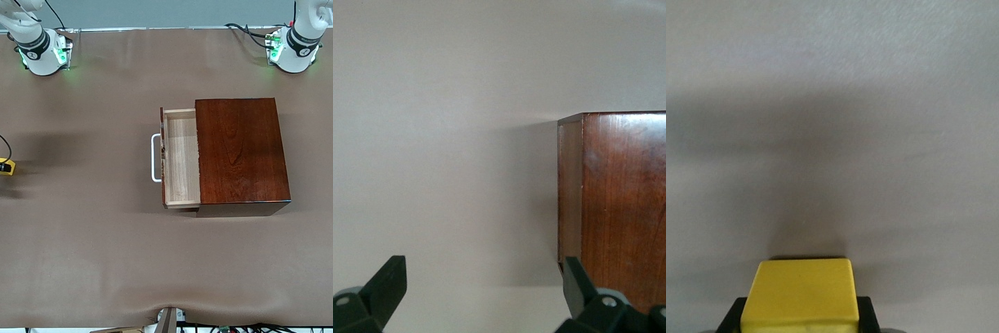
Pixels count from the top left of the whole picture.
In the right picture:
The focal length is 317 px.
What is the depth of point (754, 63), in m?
0.14
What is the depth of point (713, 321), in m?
0.18
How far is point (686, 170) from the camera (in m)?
0.15
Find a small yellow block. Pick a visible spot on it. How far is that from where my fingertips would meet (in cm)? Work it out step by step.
Where the fingertips would meet: pixel (803, 312), depth ≈ 16.4 cm
Small yellow block: pixel (800, 322), depth ≈ 12.0 cm
Forward = object depth - fingertip depth = 12.0 - 16.4 = -4.4 cm
Right of the fingertips ≈ 0.2 cm
Down from the fingertips ≈ -1.2 cm
Distance = √(forward² + right² + down²) = √((-4.4)² + 0.2² + (-1.2)²) = 4.6 cm
